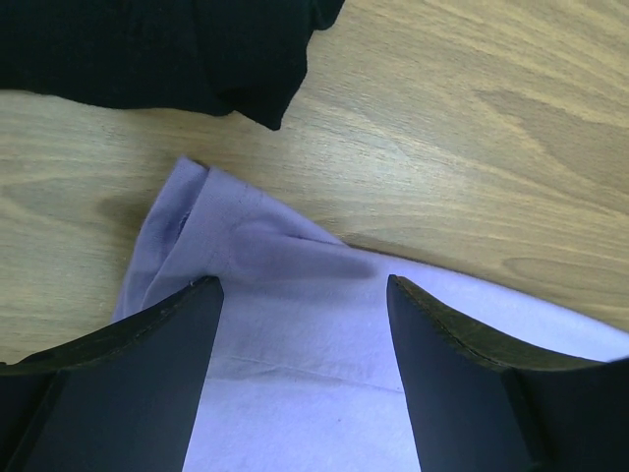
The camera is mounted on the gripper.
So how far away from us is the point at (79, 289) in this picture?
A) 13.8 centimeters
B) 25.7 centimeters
A)
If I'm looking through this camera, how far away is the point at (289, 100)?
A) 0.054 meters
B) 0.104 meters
B)
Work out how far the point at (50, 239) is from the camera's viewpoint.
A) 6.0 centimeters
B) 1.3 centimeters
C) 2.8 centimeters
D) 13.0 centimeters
D)
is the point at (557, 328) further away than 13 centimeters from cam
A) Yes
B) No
A)
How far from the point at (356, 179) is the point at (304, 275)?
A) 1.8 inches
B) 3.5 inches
A)
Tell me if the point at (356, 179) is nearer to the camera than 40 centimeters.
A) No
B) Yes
B)
